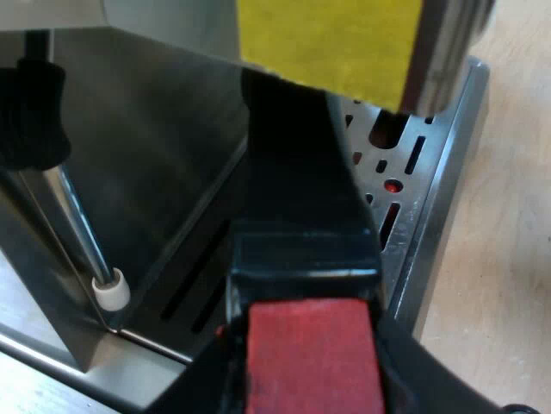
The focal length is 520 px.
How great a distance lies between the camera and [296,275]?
0.266 ft

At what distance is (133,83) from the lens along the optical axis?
19.6cm

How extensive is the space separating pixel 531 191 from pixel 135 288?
0.288 meters

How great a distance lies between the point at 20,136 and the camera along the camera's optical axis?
5.40 inches

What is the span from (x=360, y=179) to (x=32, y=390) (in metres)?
0.195

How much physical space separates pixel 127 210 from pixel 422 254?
0.485 feet

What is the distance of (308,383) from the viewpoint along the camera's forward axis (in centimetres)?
7.5

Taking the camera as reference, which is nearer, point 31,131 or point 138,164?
point 31,131

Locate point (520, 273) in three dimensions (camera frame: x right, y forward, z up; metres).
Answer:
(0.150, 0.332, -0.034)

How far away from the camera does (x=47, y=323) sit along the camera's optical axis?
0.654 ft

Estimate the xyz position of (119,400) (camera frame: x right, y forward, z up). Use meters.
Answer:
(-0.068, 0.219, -0.075)

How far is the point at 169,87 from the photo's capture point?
0.221 m

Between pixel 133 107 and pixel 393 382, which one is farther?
pixel 133 107

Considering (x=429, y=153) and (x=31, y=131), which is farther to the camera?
(x=429, y=153)

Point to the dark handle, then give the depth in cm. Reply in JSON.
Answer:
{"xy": [297, 172], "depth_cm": 9.6}

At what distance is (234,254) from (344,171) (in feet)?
0.092

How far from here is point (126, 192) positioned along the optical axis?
0.699ft

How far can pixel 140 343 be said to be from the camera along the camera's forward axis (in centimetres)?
23.0
